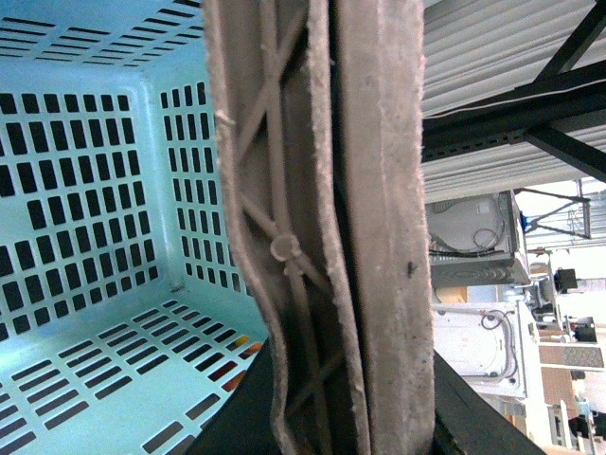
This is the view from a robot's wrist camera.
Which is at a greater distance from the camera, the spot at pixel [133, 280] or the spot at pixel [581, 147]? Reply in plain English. I think the spot at pixel [581, 147].
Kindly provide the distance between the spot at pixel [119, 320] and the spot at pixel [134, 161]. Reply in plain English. The distance is about 14.3 cm.
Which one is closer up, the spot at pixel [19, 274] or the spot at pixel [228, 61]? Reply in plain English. It's the spot at pixel [228, 61].
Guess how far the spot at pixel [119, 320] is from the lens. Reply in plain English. It's 33.9 cm away.
